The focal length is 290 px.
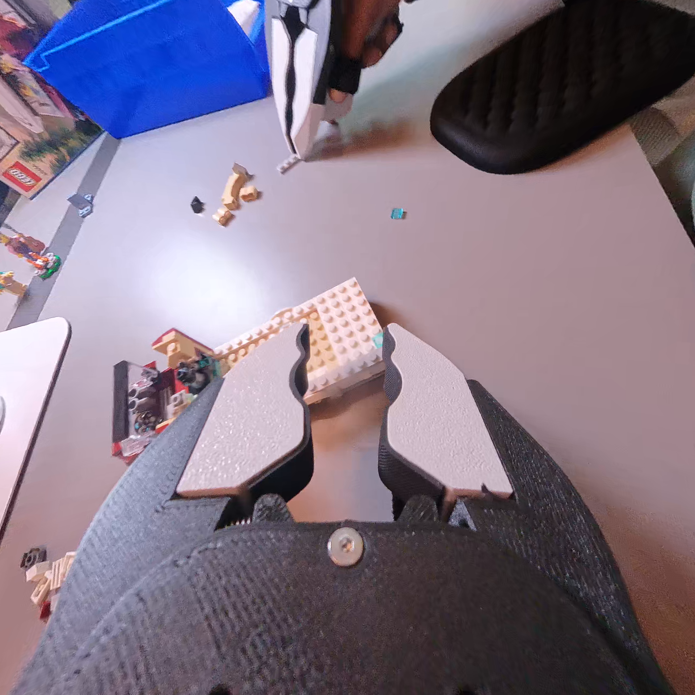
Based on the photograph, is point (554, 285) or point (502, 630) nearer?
point (502, 630)

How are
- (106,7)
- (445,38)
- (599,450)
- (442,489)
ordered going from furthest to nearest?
(106,7)
(445,38)
(599,450)
(442,489)

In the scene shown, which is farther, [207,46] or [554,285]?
[207,46]

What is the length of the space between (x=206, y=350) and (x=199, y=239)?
0.158 meters

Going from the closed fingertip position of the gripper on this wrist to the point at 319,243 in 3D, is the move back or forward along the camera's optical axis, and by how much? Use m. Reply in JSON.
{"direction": "forward", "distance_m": 0.105}

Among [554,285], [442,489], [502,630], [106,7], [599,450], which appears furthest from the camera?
[106,7]

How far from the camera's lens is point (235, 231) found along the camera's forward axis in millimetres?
285

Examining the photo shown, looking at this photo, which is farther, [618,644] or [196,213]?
[196,213]

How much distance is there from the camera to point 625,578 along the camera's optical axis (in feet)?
0.410

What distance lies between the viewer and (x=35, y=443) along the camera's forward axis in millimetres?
251

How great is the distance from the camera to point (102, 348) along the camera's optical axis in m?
0.274

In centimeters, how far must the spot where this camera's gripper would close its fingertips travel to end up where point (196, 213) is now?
27.0

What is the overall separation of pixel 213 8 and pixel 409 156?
250mm

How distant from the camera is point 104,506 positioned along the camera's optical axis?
0.194ft

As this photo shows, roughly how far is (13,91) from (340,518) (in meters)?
0.659

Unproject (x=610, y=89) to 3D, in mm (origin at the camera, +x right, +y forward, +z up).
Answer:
(181, 201, 178)

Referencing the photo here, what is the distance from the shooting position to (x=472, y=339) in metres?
0.182

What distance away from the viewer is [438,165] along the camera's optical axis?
24.4 cm

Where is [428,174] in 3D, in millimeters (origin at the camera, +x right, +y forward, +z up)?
(68, 244, 145)

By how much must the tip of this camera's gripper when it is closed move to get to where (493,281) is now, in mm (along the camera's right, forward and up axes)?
(97, 49, 34)

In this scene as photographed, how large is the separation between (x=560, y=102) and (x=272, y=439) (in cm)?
29.5

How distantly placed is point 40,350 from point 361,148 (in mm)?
375

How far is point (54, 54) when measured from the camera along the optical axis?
0.341 metres

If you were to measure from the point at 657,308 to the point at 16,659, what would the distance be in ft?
1.433

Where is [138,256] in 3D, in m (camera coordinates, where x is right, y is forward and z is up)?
(-0.226, 0.314, 0.098)

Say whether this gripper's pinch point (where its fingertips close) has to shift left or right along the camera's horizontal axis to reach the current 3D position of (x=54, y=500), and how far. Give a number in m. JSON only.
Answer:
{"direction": "left", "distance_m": 0.224}

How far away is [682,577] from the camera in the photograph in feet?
0.396
